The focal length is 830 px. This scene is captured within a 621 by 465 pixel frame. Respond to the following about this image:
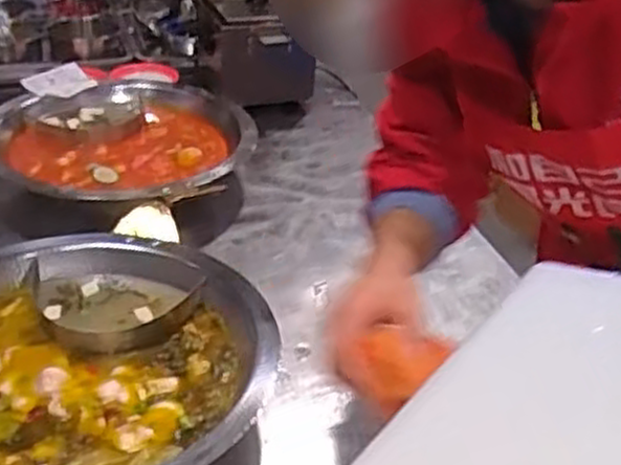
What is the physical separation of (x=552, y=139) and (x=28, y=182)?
791mm

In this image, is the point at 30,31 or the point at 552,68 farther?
the point at 30,31

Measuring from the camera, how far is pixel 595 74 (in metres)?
0.72

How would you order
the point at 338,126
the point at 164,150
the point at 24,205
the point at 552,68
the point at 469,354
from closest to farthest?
the point at 469,354
the point at 552,68
the point at 24,205
the point at 164,150
the point at 338,126

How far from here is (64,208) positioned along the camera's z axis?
1205 millimetres

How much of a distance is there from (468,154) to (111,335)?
1.460 feet

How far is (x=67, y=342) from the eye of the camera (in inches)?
37.00

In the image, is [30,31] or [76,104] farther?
[30,31]

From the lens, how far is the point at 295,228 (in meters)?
1.30

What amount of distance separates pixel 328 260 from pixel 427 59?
43.9cm

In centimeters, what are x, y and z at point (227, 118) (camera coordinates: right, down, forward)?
(-14.3, -19.7, 143.1)

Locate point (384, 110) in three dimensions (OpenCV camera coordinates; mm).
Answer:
(86, -142, 958)

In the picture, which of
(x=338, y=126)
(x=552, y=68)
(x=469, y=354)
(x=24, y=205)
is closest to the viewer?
(x=469, y=354)

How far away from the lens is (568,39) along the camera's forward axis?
0.69 m

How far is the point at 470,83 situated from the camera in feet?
2.71

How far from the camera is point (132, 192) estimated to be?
3.884 feet

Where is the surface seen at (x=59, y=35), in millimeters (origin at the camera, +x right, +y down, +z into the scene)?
(-545, -428, 1789)

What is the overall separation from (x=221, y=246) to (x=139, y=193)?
0.15 metres

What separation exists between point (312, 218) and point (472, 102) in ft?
1.74

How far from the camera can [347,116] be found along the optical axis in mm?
1650

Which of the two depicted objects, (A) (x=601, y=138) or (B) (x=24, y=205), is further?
(B) (x=24, y=205)

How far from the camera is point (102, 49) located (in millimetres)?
1779

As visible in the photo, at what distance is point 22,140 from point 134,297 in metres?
0.47
